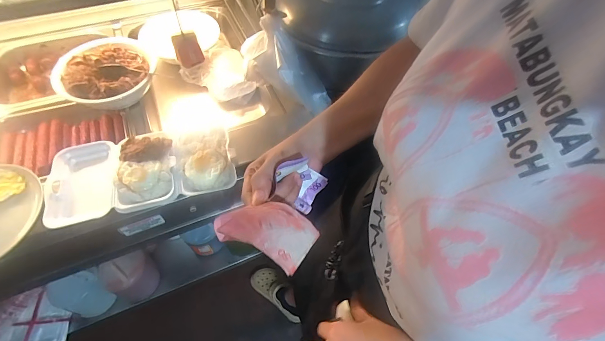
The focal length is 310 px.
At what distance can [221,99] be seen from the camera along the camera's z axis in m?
0.822

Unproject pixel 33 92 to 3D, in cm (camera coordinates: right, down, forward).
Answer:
(-71.1, -20.6, 80.5)

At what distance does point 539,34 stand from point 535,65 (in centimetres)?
1.9

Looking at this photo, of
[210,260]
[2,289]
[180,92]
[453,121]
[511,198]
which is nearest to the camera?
[511,198]

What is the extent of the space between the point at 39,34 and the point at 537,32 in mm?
1101

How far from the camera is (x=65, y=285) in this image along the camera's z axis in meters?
0.939

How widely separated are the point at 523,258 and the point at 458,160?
7.0 cm

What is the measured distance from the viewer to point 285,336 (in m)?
1.206

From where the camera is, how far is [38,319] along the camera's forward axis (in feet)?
3.285

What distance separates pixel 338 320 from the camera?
371 mm

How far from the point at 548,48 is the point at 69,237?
78.6cm

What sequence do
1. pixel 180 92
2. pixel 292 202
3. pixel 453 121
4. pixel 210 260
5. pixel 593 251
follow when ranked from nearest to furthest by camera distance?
pixel 593 251 → pixel 453 121 → pixel 292 202 → pixel 180 92 → pixel 210 260

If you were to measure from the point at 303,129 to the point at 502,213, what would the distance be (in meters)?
0.250

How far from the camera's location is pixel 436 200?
207mm

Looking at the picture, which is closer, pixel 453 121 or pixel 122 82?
pixel 453 121

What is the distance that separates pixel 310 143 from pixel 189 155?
354mm

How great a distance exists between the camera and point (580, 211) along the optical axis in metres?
0.155

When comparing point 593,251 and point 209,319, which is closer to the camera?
point 593,251

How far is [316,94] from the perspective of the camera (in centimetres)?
81.6

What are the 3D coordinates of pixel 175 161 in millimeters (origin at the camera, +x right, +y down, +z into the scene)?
(-255, -18, 616)

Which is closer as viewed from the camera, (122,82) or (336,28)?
(122,82)

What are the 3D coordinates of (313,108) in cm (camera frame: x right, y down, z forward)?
(3.0, -16.9, 83.3)

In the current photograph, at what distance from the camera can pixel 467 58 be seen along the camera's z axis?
22.3 centimetres
